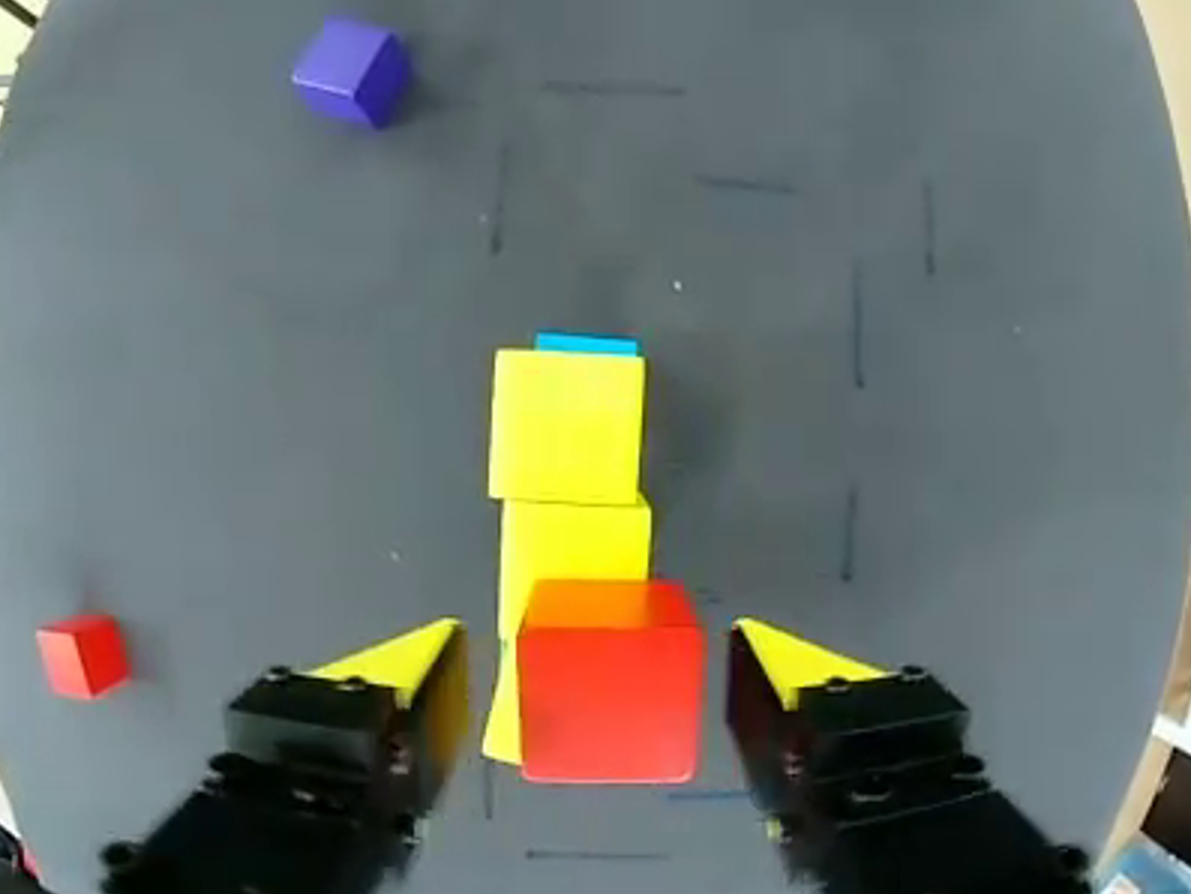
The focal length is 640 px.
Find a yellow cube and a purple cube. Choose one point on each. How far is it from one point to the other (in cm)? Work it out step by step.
Yellow cube: at (562, 406), depth ≈ 12.6 cm
Purple cube: at (349, 76), depth ≈ 18.6 cm
Offset across the image ≈ 14.1 cm
Depth offset = 18.6 - 12.6 = 6.0 cm
Distance = sqrt(offset across the image^2 + depth offset^2) = sqrt(14.1^2 + 6.0^2) = 15.3 cm
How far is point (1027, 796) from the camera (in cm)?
21.5
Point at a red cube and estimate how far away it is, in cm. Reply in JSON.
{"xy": [610, 655], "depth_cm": 9.2}
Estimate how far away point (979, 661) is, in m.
0.217
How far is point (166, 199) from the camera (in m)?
0.213
